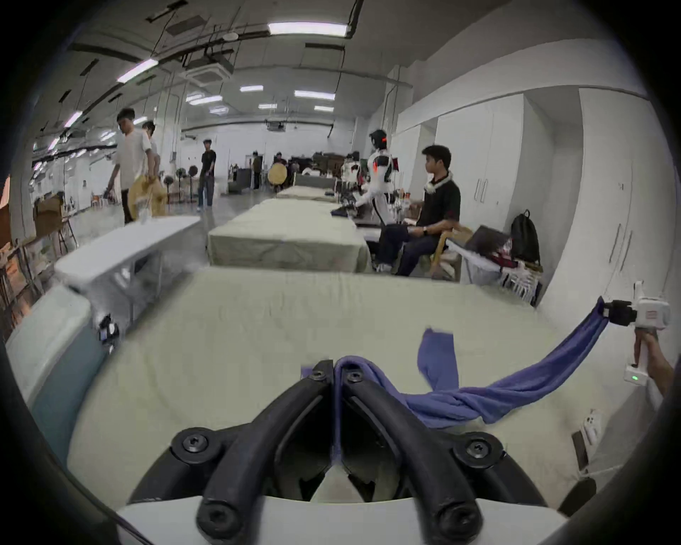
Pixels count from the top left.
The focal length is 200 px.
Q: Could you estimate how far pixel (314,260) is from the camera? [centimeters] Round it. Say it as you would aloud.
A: One hundred thirty-three centimetres
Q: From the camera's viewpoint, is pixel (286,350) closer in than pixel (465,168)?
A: Yes
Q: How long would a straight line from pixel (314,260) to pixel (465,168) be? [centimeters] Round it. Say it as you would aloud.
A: Two hundred twenty centimetres
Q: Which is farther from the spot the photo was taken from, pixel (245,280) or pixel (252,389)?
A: Pixel (245,280)
